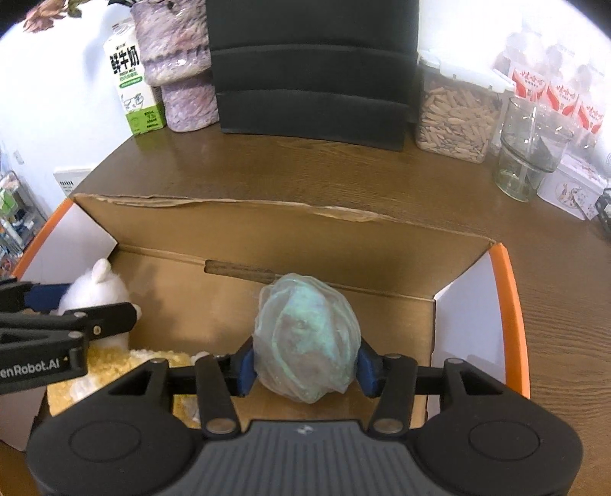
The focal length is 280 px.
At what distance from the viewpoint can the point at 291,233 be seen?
6.58 inches

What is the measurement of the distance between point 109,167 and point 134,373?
434mm

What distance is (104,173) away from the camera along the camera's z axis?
1.125 feet

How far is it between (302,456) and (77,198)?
265 mm

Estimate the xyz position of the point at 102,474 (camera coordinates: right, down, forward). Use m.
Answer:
(-0.038, 0.037, 0.032)

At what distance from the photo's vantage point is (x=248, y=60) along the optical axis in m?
0.270

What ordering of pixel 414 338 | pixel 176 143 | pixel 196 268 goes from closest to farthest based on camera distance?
1. pixel 414 338
2. pixel 196 268
3. pixel 176 143

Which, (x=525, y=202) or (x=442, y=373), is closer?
(x=442, y=373)

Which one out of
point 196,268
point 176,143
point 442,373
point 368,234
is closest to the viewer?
point 442,373

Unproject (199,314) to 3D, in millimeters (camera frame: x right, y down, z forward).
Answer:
(-77, 28, 193)

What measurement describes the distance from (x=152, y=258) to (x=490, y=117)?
1.271 feet

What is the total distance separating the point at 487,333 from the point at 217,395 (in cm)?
12.6

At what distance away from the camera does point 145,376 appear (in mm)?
77

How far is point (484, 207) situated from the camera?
9.88 inches

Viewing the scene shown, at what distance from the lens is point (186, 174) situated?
1.012 ft

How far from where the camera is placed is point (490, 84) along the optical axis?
0.671 feet

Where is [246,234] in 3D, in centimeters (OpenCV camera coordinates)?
(-3.8, -2.6, 17.9)

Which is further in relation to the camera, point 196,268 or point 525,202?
point 525,202

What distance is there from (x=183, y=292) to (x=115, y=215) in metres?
0.090

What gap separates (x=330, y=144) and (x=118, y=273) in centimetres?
27.9

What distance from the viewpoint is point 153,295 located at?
20.4cm

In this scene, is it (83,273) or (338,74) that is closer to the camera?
(83,273)

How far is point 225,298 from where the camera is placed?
199 millimetres
